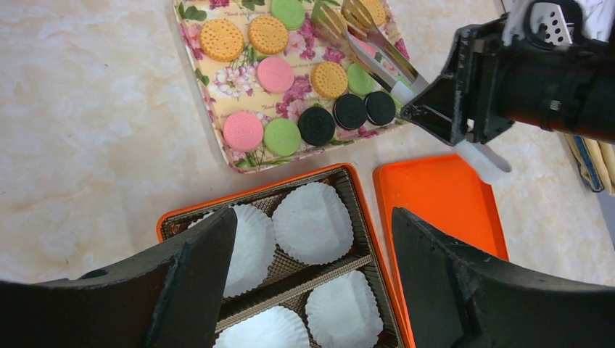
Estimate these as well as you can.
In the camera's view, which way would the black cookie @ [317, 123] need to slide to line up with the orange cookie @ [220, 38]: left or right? Left.
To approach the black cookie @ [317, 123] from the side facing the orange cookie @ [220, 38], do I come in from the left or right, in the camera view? Left.
